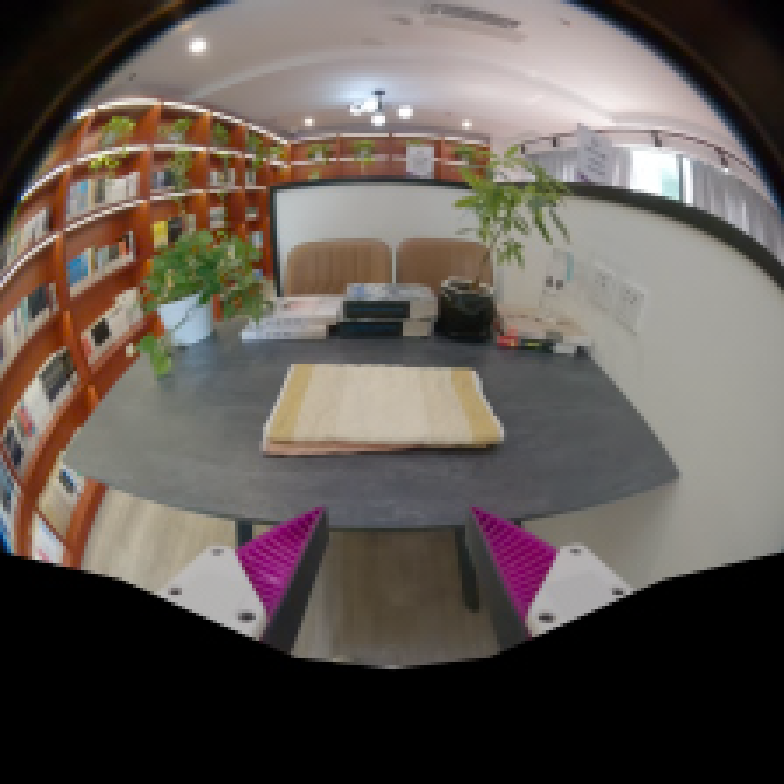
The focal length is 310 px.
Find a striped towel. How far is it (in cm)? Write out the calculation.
Location: (383, 407)
Opposite edges: (274, 409), (491, 409)
Apparent span = 491 - 274 = 217 px
True span ≈ 32.4 cm
Depth = focal length * true span / apparent span = 310 * 32.4 / 217 = 46.3 cm
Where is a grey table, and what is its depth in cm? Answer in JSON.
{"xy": [211, 449], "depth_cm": 38.4}
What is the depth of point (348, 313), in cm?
64.3
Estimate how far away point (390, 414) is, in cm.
43.4
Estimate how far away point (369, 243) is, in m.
1.065
